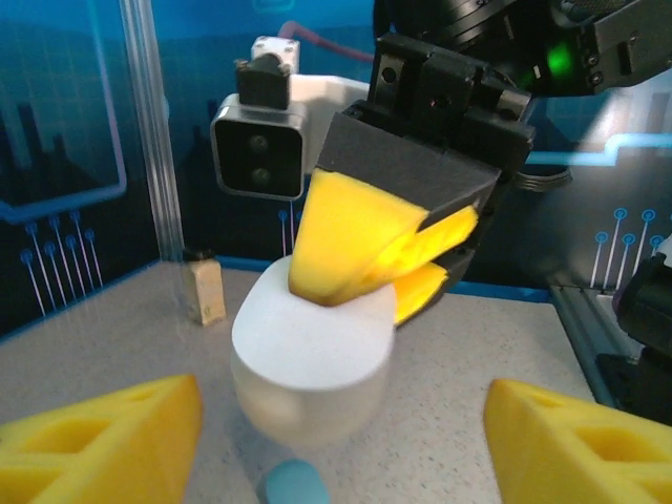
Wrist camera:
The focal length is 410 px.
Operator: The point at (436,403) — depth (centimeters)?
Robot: approximately 40.8 centimeters
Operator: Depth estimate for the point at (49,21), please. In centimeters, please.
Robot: approximately 59.2 centimeters
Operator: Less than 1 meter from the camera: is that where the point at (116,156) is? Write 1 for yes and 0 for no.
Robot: 1
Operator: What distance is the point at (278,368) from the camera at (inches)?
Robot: approximately 3.7 inches
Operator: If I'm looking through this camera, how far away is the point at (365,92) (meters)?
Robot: approximately 0.176 meters
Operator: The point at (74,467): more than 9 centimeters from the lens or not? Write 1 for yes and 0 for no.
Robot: 0
